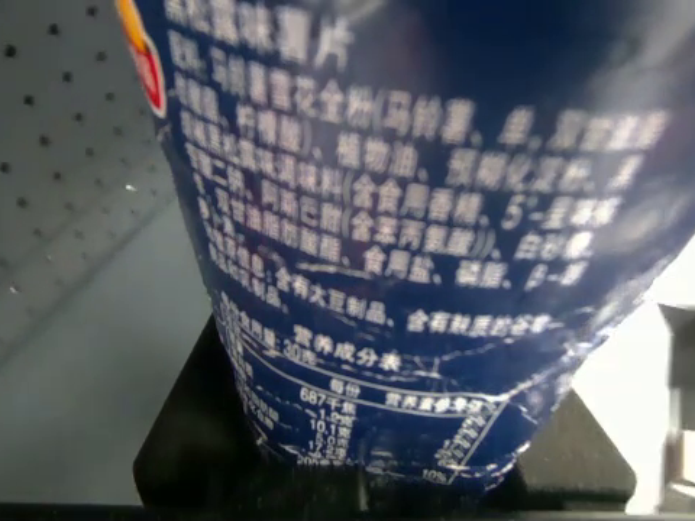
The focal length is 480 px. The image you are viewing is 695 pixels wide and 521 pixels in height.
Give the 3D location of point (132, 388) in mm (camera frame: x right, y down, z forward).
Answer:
(-133, 79, 286)

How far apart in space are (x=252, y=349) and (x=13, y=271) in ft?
0.855

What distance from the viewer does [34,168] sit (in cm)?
24.3

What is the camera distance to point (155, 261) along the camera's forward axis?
1.156 feet

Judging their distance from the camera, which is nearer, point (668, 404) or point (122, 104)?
point (122, 104)

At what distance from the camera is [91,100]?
10.52 inches

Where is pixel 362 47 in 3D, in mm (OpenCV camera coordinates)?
(1, -15, 34)

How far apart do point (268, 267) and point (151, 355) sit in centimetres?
28.8

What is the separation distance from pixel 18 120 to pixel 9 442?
172 mm

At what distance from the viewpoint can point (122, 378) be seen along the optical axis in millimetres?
289

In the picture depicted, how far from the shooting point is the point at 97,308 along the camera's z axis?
1.030ft

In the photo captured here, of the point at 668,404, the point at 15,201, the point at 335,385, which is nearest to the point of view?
the point at 335,385

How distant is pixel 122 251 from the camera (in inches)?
13.74

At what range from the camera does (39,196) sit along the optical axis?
25.3 cm

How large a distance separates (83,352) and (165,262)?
0.089 meters

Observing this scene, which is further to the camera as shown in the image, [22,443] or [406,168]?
[22,443]

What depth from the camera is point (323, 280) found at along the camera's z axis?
4.9 cm

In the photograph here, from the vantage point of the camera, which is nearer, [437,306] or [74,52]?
[437,306]

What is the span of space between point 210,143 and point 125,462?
0.273 metres

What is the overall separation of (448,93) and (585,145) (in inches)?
0.46

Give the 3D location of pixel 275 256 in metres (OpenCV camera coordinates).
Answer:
(-0.007, 0.000, 0.049)

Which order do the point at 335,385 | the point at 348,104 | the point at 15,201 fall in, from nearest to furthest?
the point at 348,104 < the point at 335,385 < the point at 15,201

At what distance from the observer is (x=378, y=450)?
6.7 cm
